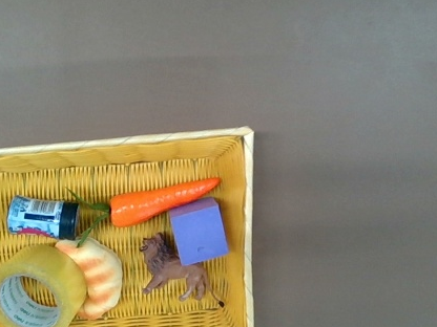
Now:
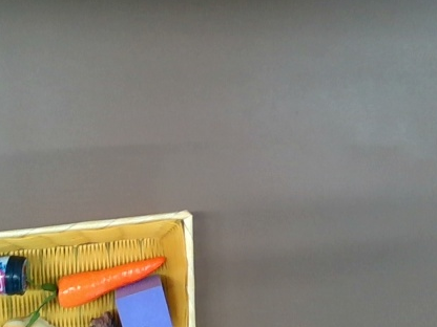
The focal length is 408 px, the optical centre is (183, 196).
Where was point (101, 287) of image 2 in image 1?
[154, 207]
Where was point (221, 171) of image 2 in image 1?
[282, 88]
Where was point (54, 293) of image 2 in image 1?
[105, 213]
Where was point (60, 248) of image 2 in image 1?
[112, 167]
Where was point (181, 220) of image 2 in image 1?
[241, 137]
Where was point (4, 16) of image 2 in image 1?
out of view
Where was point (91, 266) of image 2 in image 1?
[144, 186]
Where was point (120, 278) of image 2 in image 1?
[173, 198]
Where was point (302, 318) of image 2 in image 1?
[358, 248]
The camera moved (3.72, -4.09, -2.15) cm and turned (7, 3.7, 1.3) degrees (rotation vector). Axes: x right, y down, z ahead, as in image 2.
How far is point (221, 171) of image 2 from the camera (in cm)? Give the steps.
Same point in image 1: (282, 88)
Lens distortion: small
Corrected for the turn = (282, 88) rotated by (-7, -3.7, -1.3) degrees = (251, 139)
Parallax in y = 139 - 171 = -32 px
Pixels from centre = 139 - 196 = -57 px
Depth = (focal length · move down - pixels from centre · move ahead) / parallax = (408 · (-4.09) - (-57) · (-2.15)) / (-32) = (-1668.72 - 122.55) / (-32) = -1791.27 / (-32) = 56.0 cm
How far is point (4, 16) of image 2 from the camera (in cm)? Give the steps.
Same point in image 1: out of view, so can't triangulate
Estimated depth ≈ 49.6 cm
